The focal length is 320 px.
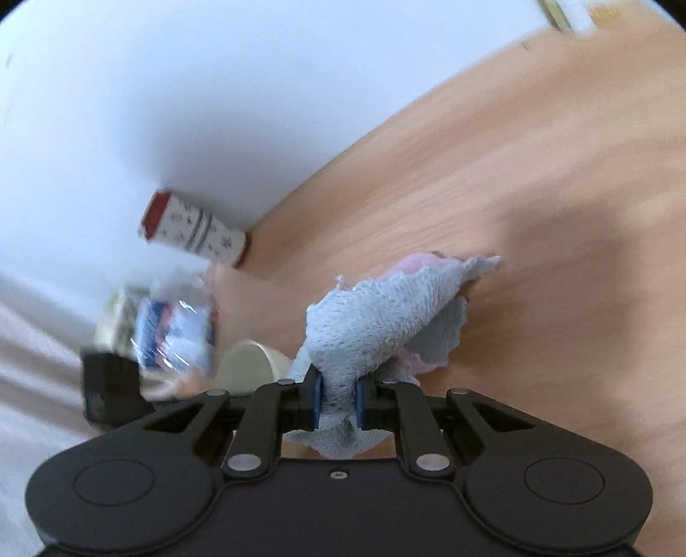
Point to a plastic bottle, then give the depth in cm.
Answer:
(176, 329), 48.7 cm

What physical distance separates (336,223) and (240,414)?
31.0 centimetres

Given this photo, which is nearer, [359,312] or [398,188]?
[359,312]

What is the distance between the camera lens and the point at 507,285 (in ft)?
0.61

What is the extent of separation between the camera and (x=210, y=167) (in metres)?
0.44

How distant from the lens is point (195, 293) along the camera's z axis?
52.9 cm

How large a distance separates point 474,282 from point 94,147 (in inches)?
22.51

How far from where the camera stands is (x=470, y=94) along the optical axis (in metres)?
0.25

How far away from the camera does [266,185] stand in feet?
1.58

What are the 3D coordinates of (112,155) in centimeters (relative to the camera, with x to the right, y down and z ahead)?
(-37.5, -23.7, 39.0)

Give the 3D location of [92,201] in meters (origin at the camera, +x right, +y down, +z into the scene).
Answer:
(-0.506, -0.200, 0.488)

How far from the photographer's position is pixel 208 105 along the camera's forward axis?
334 mm

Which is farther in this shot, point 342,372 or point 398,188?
point 398,188

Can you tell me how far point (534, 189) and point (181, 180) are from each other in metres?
0.50

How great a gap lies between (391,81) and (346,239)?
0.20m

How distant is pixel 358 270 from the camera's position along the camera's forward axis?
1.017 ft

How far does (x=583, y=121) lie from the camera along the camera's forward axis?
0.508ft

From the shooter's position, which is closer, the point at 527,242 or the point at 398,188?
the point at 527,242
